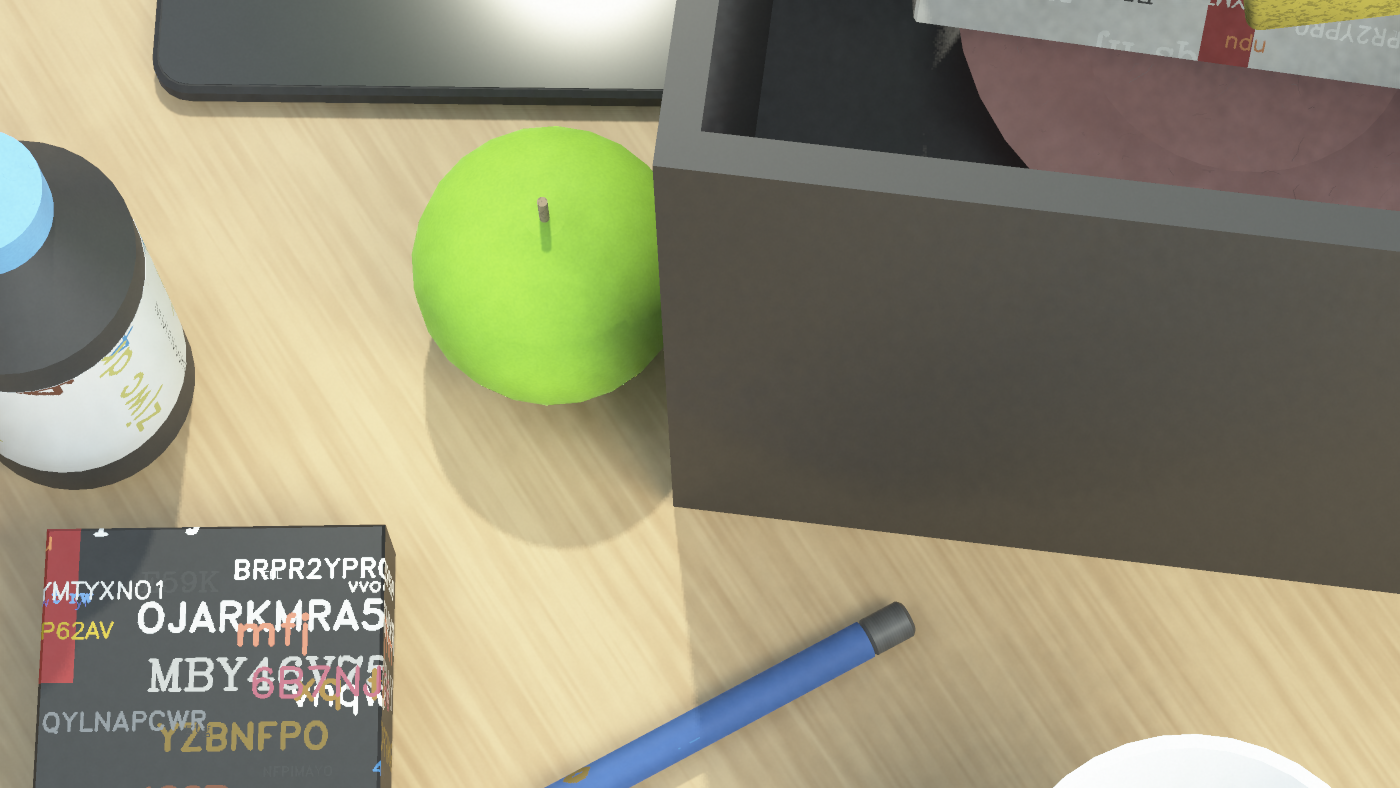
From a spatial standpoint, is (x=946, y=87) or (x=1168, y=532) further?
(x=946, y=87)

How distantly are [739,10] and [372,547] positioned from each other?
174 millimetres

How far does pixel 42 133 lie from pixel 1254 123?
1.039ft

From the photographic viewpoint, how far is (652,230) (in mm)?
804

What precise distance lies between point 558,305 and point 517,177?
0.033 m

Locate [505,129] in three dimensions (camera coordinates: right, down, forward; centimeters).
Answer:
(-5.1, -6.9, 87.2)

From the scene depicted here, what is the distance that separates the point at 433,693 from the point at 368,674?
1.20 inches

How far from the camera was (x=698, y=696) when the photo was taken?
82.1 centimetres

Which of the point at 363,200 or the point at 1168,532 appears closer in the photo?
the point at 1168,532

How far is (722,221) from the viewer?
650mm

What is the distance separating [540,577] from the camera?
0.832 metres

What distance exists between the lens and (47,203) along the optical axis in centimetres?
73.5

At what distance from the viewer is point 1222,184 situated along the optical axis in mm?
852

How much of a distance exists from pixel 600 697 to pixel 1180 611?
0.146m

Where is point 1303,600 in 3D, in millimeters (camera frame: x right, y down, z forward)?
(150, 51, 828)

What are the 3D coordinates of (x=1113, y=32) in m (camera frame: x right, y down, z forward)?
(0.101, -0.088, 0.812)

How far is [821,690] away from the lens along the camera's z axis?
82.2 centimetres

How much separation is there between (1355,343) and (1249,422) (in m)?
0.057

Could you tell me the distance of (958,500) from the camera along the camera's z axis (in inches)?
31.52

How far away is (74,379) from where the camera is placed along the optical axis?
2.527ft
